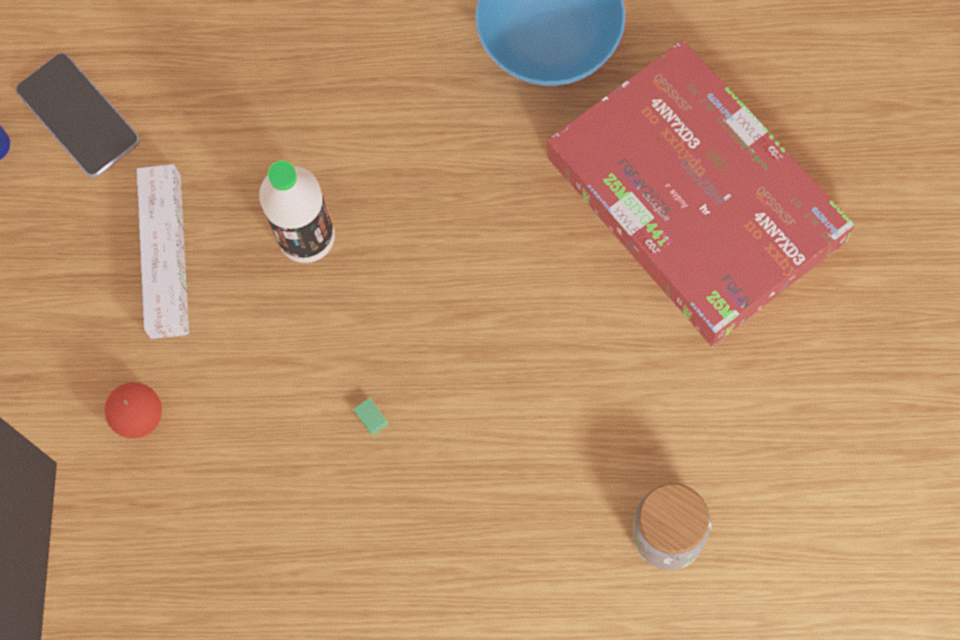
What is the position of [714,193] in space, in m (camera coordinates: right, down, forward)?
(0.265, -0.143, 1.928)

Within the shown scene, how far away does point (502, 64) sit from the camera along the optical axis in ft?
6.571

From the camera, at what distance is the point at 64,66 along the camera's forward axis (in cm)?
206.2

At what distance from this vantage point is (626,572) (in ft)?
6.087

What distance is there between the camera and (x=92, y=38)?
6.828ft

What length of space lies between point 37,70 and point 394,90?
43.4 centimetres

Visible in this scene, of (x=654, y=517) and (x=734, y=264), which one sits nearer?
(x=654, y=517)

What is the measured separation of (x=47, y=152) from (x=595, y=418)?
0.729 metres

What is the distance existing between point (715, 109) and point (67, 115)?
0.770 m

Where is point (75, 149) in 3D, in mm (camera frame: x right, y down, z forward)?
(-482, -203, 2028)

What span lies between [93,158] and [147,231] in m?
0.133

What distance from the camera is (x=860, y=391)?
190.6 cm

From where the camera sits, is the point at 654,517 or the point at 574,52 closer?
the point at 654,517

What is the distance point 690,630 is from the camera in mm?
1834

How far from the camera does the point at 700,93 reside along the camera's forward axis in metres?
1.966

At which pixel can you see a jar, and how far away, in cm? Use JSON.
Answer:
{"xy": [671, 526], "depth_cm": 177.2}

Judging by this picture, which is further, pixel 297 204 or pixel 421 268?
pixel 421 268

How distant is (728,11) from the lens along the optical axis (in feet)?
6.747
